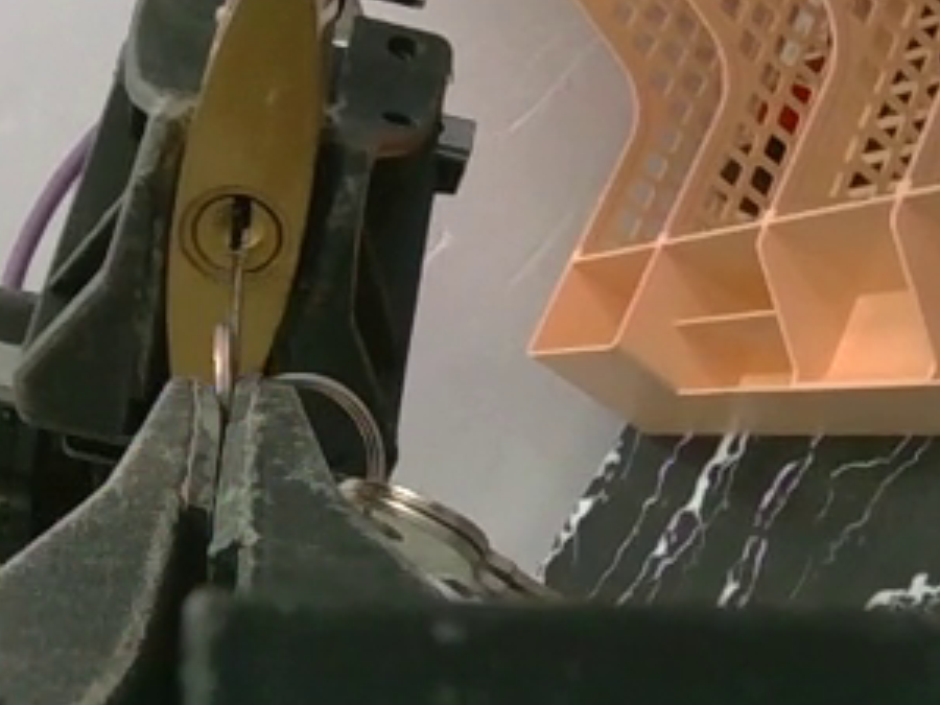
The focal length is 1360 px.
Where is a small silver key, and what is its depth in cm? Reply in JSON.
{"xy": [224, 333], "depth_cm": 19.2}
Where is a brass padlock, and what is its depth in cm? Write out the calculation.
Pixel: (239, 158)
Edges: (187, 121), (320, 144)
Size in the image = sqrt((320 - 187)^2 + (144 - 121)^2) = 135 px
Physical size: about 1.7 cm
Depth = focal length * physical size / size in the image = 1360 * 1.7 / 135 = 17.1 cm
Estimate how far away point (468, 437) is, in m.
0.833
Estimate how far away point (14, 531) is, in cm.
33.7
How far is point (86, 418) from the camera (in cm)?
23.5
